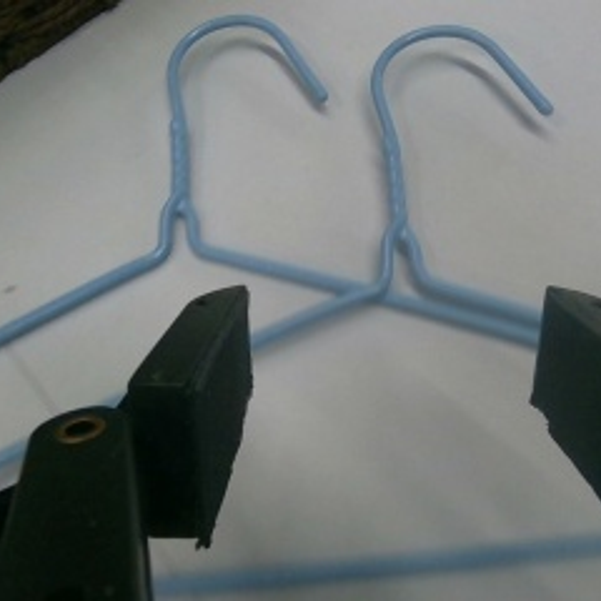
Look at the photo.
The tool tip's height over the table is 0.051 meters.
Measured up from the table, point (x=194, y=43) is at 0.000 meters.
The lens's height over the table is 0.157 meters.
